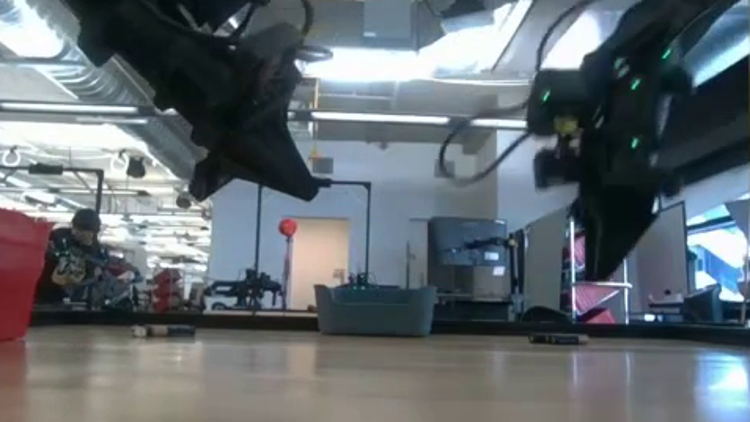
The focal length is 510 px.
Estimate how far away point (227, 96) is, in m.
0.391
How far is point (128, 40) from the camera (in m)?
0.393
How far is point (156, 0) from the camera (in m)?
0.400
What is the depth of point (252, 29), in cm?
33.9
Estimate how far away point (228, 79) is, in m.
0.350
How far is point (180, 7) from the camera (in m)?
0.426
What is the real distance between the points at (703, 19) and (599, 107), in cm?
11.4
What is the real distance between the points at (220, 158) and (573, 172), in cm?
33.2
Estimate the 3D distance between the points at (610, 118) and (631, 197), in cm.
9.6
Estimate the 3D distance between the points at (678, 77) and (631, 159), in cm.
13.4
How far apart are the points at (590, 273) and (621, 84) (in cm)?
19.0
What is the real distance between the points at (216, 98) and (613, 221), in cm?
36.9
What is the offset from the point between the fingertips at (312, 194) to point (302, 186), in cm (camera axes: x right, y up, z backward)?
-0.7, 0.5, 1.0
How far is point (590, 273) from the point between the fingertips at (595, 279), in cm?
2.0
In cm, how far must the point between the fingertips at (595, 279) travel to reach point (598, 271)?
2.4
